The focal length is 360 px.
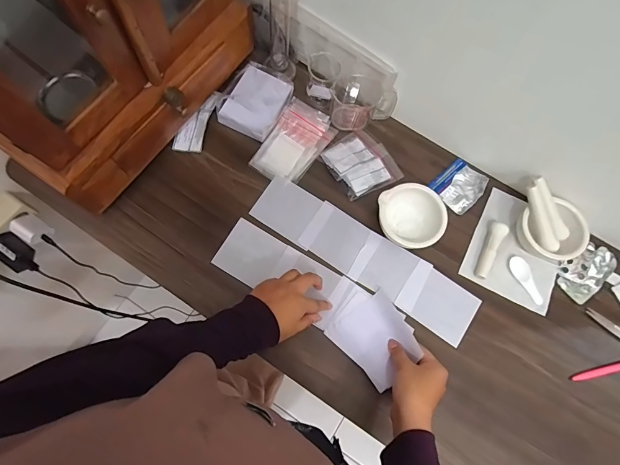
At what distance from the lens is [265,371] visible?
3.722 ft

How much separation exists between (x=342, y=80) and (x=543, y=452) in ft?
2.040

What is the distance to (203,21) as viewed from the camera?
1.657 ft

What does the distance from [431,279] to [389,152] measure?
22.2 centimetres

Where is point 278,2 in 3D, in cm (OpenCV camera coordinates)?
(-4.6, -33.0, 51.9)

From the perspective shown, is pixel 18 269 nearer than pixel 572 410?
No

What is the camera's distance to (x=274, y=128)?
1.972 feet

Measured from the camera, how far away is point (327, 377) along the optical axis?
51.9 cm

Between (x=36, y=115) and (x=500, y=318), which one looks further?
(x=500, y=318)

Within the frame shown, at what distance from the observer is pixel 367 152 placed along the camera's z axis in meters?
0.605

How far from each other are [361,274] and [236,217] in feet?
0.699

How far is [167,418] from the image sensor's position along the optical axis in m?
0.217

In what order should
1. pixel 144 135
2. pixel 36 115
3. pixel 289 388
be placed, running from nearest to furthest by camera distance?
pixel 36 115, pixel 144 135, pixel 289 388

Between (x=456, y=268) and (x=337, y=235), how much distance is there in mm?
192

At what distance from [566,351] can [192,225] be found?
1.944ft

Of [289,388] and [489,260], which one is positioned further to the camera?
[289,388]

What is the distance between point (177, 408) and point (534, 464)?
514 millimetres

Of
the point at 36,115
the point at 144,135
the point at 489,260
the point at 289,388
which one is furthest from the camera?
the point at 289,388

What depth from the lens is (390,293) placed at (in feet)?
1.809

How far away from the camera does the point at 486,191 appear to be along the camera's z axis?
609 mm

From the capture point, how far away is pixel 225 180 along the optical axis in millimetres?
579

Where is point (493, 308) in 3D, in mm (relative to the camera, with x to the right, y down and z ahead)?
(275, 114, 551)

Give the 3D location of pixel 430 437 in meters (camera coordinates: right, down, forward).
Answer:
(0.132, 0.226, 0.402)
